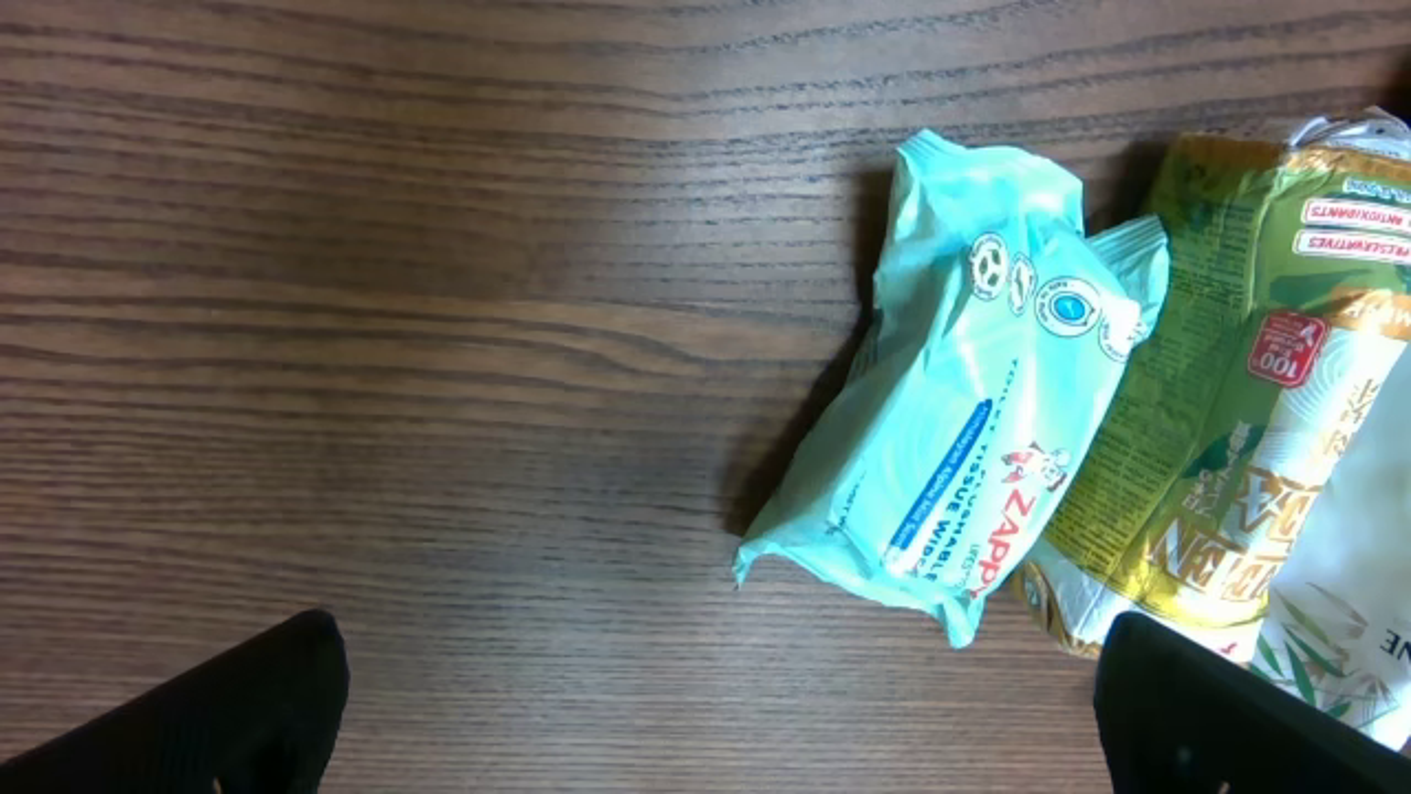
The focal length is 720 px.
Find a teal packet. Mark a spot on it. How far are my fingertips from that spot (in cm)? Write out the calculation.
Where the fingertips would meet: pixel (701, 652), depth ≈ 9.5 cm
Teal packet: pixel (1017, 305), depth ≈ 15.9 cm
Ahead = object depth − fingertip depth = 15.9 − 9.5 = 6.4 cm
Right of the fingertips ≈ 7.0 cm
Down from the fingertips ≈ -5.5 cm
Straight-line distance = √(ahead² + right² + down²) = √(6.4² + 7.0² + (-5.5)²) = 11.0 cm
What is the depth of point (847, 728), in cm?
23.3
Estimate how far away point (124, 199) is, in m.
0.167
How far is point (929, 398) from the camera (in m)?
0.166
